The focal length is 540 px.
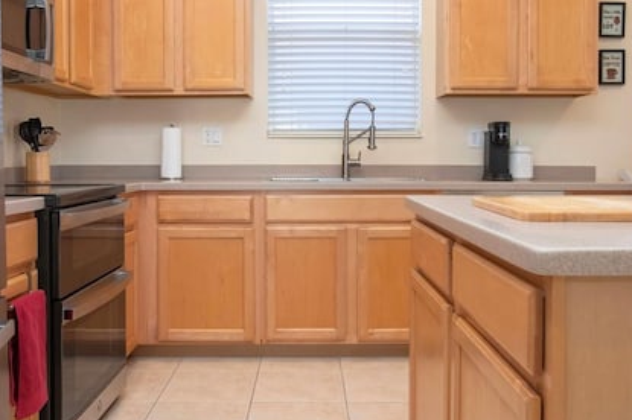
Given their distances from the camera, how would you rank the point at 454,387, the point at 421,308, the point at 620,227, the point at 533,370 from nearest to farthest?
the point at 533,370 → the point at 620,227 → the point at 454,387 → the point at 421,308

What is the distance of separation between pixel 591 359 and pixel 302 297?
2.15 meters

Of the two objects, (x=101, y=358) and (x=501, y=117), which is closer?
(x=101, y=358)

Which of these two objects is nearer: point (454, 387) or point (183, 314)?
point (454, 387)

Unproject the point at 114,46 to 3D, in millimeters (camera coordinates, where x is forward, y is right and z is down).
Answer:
(3010, -1118, -915)

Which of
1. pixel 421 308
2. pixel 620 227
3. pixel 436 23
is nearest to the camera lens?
pixel 620 227

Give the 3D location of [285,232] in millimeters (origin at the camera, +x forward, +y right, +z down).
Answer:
(2826, -155, 110)

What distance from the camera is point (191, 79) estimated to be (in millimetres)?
3021

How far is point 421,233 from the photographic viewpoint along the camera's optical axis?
1564 millimetres

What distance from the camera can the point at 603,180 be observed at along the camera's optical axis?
331cm

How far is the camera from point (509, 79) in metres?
2.98

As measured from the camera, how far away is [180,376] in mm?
2695

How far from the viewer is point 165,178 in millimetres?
3246

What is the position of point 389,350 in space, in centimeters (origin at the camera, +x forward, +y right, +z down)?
(292, 39, 74)

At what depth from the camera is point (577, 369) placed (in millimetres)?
774

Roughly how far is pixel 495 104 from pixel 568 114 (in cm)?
46

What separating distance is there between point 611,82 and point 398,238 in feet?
5.67

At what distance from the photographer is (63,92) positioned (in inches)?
121

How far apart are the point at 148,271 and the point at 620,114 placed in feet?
9.59

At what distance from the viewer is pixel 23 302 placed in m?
1.57

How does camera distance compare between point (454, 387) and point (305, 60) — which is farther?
point (305, 60)

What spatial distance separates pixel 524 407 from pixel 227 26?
264cm

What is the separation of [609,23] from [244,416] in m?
3.02
